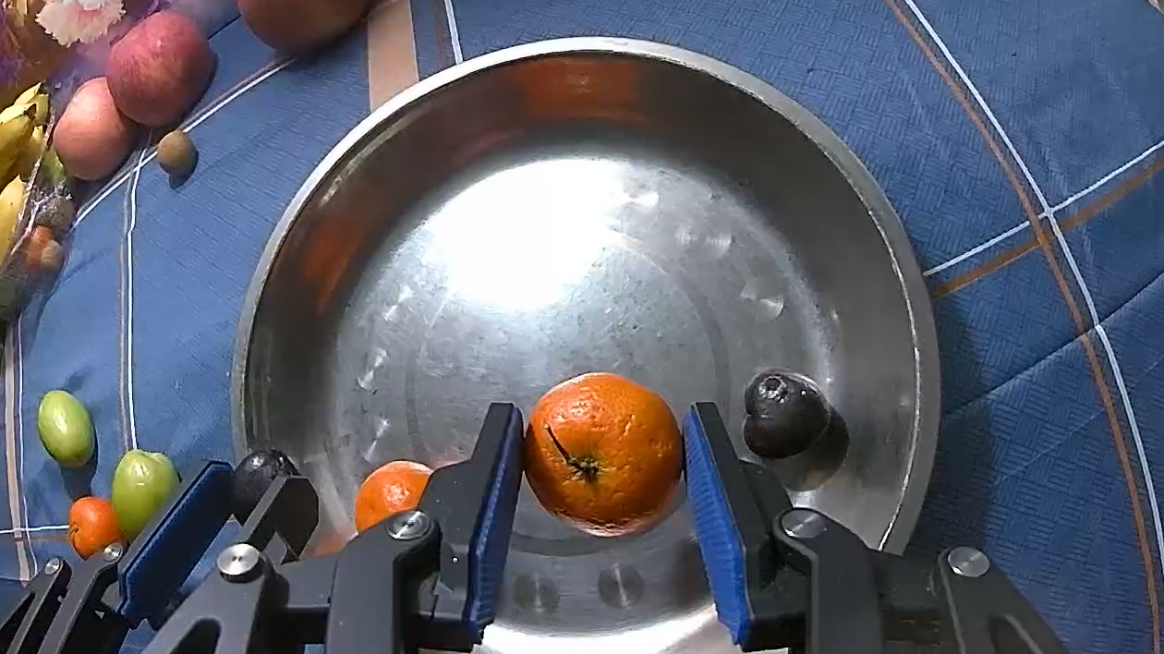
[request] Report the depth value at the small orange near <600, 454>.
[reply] 4.3 inches
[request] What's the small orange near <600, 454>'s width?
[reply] 1.3 inches
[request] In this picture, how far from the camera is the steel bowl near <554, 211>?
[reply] 8.0 inches
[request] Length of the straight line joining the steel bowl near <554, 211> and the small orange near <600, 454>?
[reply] 4.4 inches
